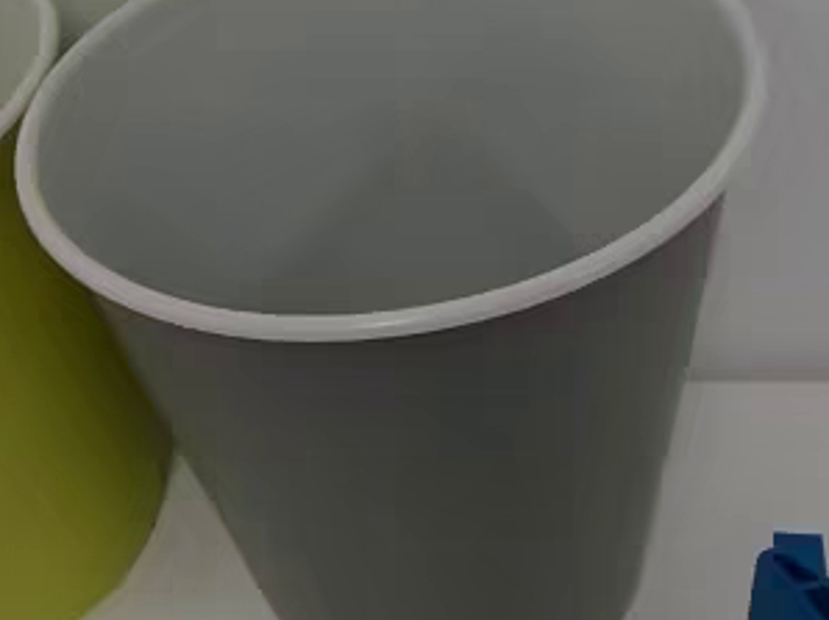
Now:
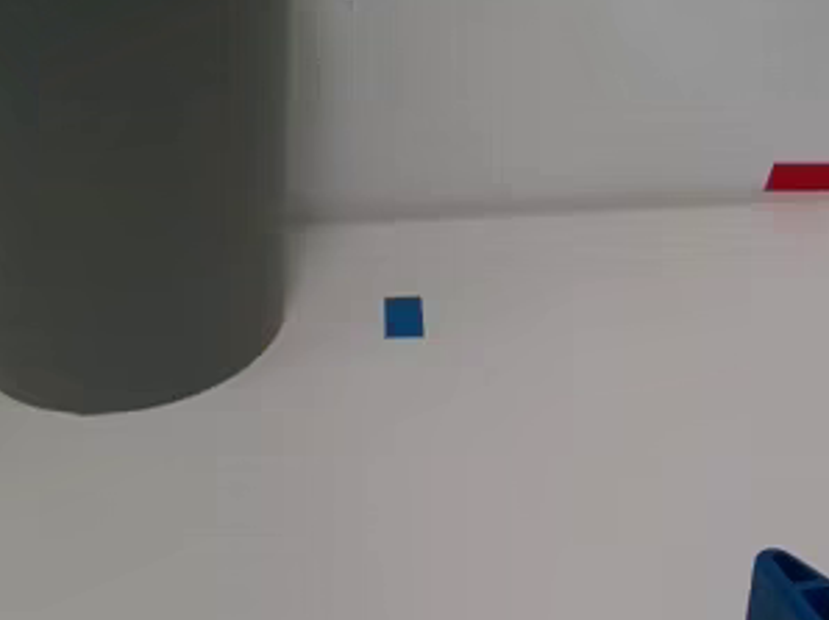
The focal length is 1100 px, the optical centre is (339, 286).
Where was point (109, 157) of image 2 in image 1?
[467, 539]
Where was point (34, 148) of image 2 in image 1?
[368, 535]
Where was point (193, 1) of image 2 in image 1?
[602, 376]
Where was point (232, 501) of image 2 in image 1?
out of view
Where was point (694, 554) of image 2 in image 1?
out of view
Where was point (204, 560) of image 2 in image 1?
out of view
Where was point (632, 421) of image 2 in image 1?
out of view
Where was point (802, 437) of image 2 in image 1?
out of view
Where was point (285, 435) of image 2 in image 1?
out of view
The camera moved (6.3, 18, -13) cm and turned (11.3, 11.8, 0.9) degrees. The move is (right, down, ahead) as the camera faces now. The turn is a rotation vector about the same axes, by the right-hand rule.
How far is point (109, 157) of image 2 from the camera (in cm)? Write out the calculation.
Same point in image 1: (467, 539)
Lens distortion: small
Without the rotation = (467, 539) rotated by (-11.3, -11.8, -0.9) degrees = (246, 781)
Disparity in y = 781 − 157 = 624 px
Pixels from centre = 781 − 286 = 495 px
Depth = (focal length × move down − pixels from centre × move ahead) ÷ disparity = (1100 × 18 − 495 × (-13)) ÷ 624 = (19800 − (-6435)) ÷ 624 = 26235 ÷ 624 = 42.0 cm
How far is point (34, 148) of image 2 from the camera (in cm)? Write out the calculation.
Same point in image 1: (368, 535)
Lens distortion: small
Without the rotation = (368, 535) rotated by (-11.3, -11.8, -0.9) degrees = (139, 785)
Disparity in y = 785 − 148 = 637 px
Pixels from centre = 785 − 286 = 499 px
Depth = (focal length × move down − pixels from centre × move ahead) ÷ disparity = (1100 × 18 − 499 × (-13)) ÷ 637 = (19800 − (-6487)) ÷ 637 = 26287 ÷ 637 = 41.3 cm
